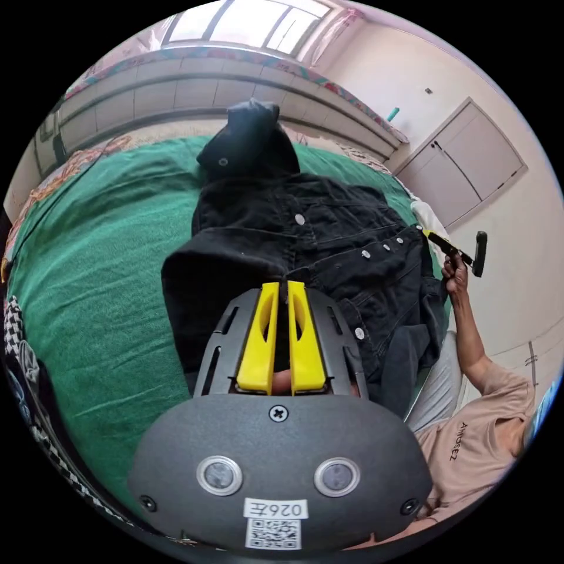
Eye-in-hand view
distance from the surface at (204, 284) to the surface at (349, 161) is roughly 78.9 centimeters
In the real scene, the surface at (151, 341) and the surface at (181, 366) are separated by 5.1 centimeters, point to point.
Out of the surface at (204, 284) and the surface at (349, 161), the one further from the camera is the surface at (349, 161).
The surface at (312, 360) appears at a camera distance of 7.1 centimeters.
Depth-wise, of the surface at (181, 366) and the surface at (158, 164), the nearer is the surface at (181, 366).
